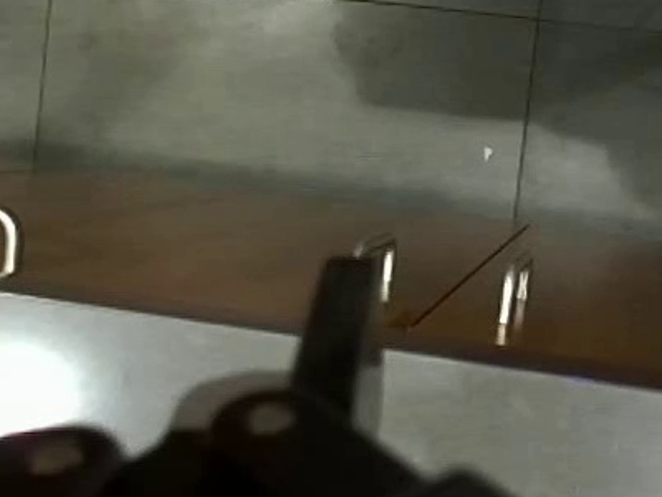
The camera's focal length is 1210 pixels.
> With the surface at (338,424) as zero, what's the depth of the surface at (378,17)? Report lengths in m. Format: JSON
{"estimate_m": 1.248}
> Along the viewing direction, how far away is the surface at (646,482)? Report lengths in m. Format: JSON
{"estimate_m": 0.488}
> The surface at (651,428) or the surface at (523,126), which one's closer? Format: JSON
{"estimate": "surface at (651,428)"}
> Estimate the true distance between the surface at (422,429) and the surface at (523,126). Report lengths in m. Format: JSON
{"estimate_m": 0.864}
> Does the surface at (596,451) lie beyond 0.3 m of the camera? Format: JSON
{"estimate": true}
